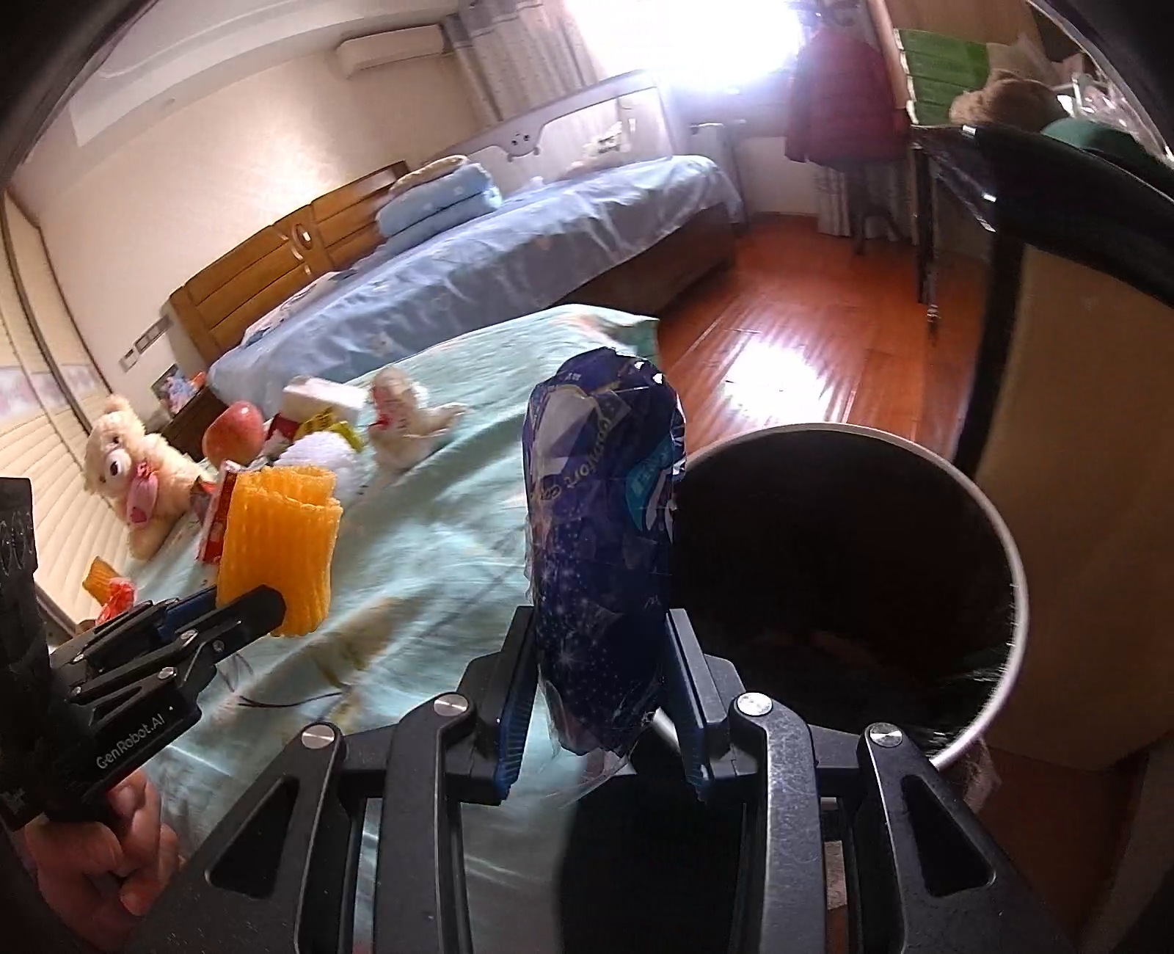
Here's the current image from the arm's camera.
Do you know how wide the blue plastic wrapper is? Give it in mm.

Best guess: 32 mm.

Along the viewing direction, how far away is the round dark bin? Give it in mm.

Depth: 270 mm.

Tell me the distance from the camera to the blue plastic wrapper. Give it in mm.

It's 95 mm away.

